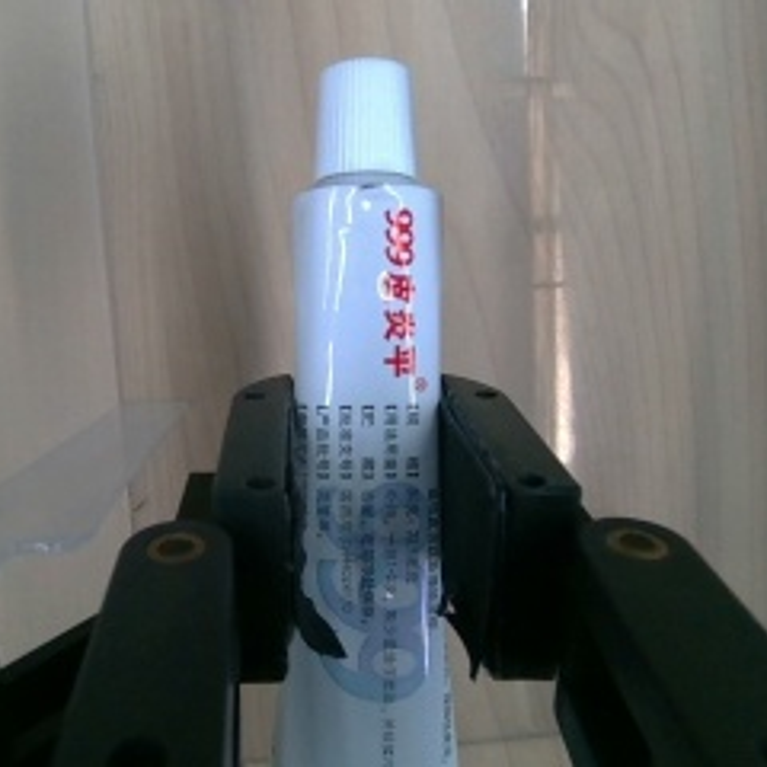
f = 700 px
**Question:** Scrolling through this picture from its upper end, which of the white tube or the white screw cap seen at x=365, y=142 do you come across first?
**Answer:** the white screw cap

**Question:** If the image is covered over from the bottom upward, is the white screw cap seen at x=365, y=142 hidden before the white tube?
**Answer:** no

